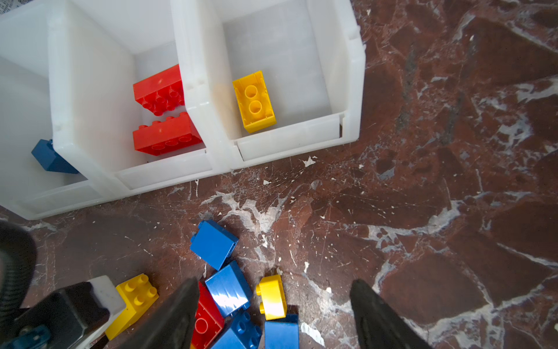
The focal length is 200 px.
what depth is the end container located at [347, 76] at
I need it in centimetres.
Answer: 14.2 centimetres
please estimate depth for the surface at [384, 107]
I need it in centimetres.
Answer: 20.2 centimetres
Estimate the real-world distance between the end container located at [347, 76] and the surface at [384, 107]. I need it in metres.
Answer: 0.085 metres
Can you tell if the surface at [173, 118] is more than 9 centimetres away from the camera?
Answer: yes
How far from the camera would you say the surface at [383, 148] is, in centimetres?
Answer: 19.8 centimetres
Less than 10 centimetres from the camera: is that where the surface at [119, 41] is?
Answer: no
